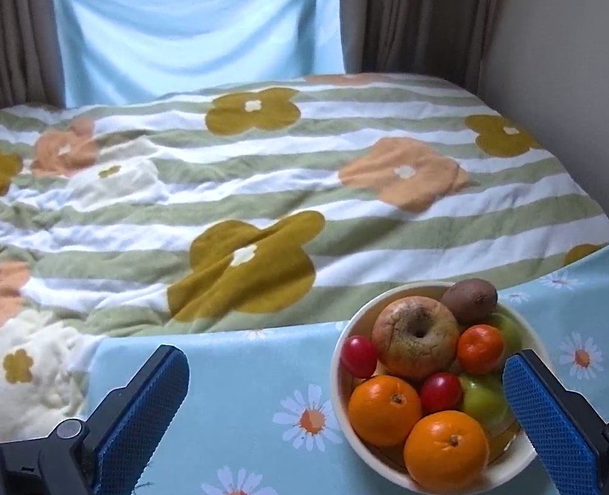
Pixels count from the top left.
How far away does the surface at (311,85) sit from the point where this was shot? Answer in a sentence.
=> The camera sees the surface at (311,85) at a depth of 1.090 metres.
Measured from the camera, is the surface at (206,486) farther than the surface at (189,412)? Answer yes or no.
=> no
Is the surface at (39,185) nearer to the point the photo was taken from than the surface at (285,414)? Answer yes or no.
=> no
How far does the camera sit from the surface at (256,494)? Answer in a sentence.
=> The distance from the camera to the surface at (256,494) is 0.249 metres.
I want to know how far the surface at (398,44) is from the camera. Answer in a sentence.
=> The range from the camera to the surface at (398,44) is 1.239 metres.
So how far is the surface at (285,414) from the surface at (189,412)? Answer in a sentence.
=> Between the surface at (285,414) and the surface at (189,412), the distance is 0.085 metres.
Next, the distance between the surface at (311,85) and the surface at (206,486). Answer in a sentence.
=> A string stretched from the surface at (311,85) to the surface at (206,486) would measure 1.091 metres.
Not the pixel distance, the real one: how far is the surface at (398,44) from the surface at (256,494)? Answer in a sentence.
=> The Euclidean distance from the surface at (398,44) to the surface at (256,494) measures 1.434 metres.
